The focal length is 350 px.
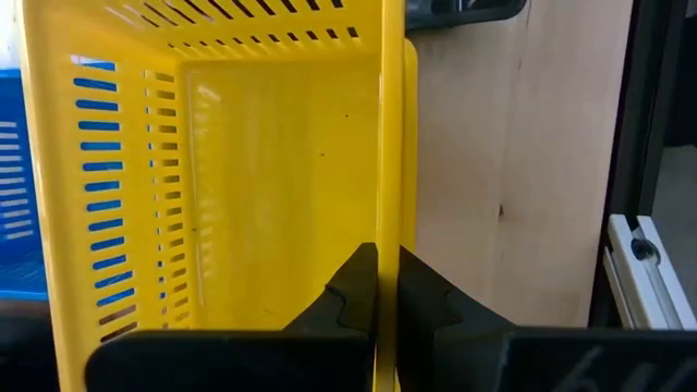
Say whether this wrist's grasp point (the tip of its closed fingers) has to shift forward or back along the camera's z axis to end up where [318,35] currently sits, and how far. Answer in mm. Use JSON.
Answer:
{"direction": "forward", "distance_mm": 34}

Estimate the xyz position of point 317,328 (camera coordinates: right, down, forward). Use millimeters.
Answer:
(-5, 21, 57)

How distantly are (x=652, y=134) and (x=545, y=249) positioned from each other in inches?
3.25

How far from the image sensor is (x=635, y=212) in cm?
19.2

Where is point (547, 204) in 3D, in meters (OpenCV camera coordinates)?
(0.113, 0.003, 0.202)

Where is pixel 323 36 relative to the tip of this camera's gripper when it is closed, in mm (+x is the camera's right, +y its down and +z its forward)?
(-21, -85, 34)

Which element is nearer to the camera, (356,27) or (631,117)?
(356,27)

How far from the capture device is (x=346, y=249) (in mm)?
166

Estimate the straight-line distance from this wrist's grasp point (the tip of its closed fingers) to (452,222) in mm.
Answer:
114

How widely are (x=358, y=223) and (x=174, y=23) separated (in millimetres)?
112

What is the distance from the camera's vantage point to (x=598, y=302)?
0.657 feet

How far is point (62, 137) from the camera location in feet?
0.387

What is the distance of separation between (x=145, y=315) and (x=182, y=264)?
29 mm

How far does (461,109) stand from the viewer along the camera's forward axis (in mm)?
199

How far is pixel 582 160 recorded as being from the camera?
195mm

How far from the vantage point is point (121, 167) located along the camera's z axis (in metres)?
0.141

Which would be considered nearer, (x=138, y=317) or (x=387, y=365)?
(x=387, y=365)

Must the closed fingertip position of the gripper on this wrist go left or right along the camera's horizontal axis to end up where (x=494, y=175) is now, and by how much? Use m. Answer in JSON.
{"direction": "right", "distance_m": 0.073}

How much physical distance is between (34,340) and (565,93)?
1.273 ft

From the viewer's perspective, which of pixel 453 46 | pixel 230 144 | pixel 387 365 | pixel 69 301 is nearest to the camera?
pixel 387 365

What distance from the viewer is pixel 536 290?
21.2 cm

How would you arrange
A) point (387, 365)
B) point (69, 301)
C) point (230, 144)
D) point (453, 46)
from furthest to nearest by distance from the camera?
1. point (453, 46)
2. point (230, 144)
3. point (69, 301)
4. point (387, 365)

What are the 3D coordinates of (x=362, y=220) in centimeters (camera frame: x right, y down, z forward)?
(0.5, 1.0, 16.3)

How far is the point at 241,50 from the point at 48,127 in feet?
0.256

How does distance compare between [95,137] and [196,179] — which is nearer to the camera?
[95,137]

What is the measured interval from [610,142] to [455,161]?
8.3 cm

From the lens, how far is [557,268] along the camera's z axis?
0.208 meters
